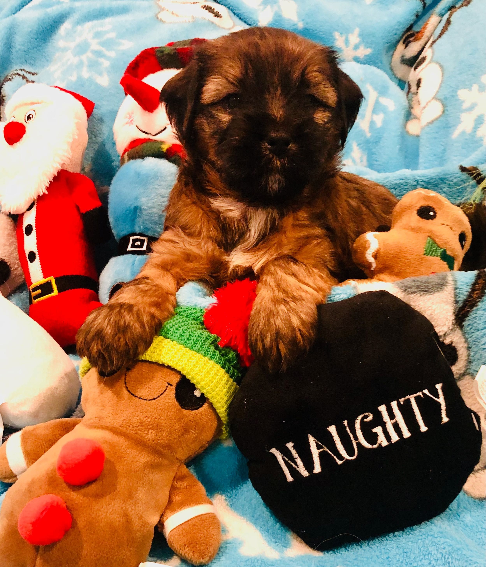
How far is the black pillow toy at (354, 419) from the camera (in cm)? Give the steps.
Endpoints: (320, 305), (427, 519)
True span ~ 13.9 cm
Apparent span = sqrt((427 - 320)**2 + (519 - 305)**2) = 239 px
Focal length ~ 570 px
Depth = focal length * true span / apparent span = 570 * 13.9 / 239 = 33.2 cm
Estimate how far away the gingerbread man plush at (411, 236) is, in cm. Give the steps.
Endpoints: (353, 244), (471, 243)
True span ~ 8.6 cm
Apparent span = sqrt((471 - 353)**2 + (244 - 243)**2) = 118 px
Depth = focal length * true span / apparent span = 570 * 8.6 / 118 = 41.5 cm
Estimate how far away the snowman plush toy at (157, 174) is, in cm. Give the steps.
Endpoints: (149, 48), (106, 303)
True span ~ 24.7 cm
Apparent span = sqrt((149 - 106)**2 + (303 - 48)**2) = 259 px
Depth = focal length * true span / apparent span = 570 * 24.7 / 259 = 54.4 cm
